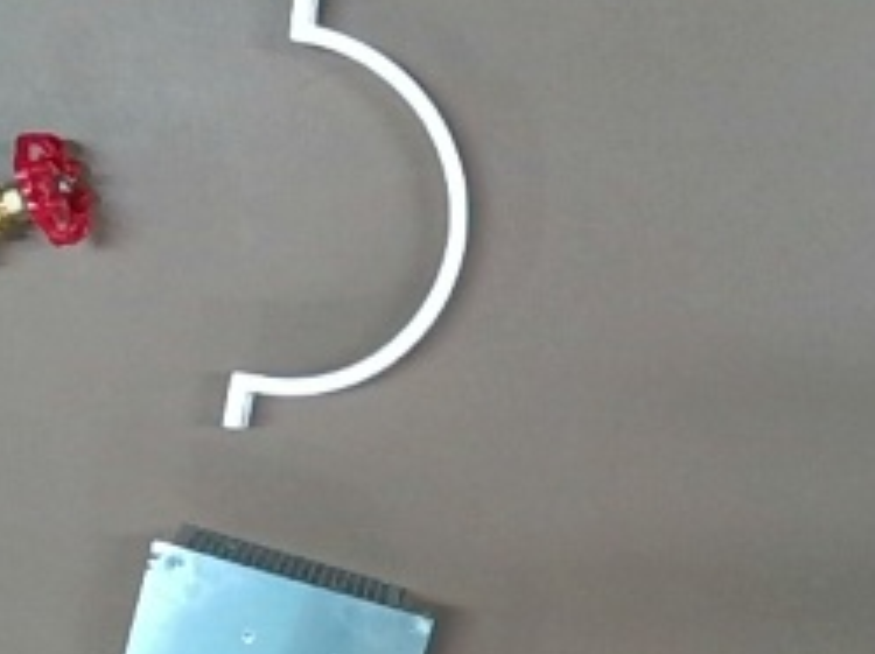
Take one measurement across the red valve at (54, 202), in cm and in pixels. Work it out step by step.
Actual span ≈ 4.7 cm
Edges: (54, 134), (54, 243)
Span in the image = 243 - 134 = 109 px
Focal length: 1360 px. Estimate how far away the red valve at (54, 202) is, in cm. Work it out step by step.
Distance from the camera = focal length · actual span / span in the image = 1360 · 4.7 / 109 = 58.6 cm
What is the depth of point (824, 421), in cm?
61.8
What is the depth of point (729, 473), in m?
0.623
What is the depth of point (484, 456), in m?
0.628
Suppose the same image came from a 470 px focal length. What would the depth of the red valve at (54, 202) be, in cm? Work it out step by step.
Distance from the camera = focal length · actual span / span in the image = 470 · 4.7 / 109 = 20.3 cm
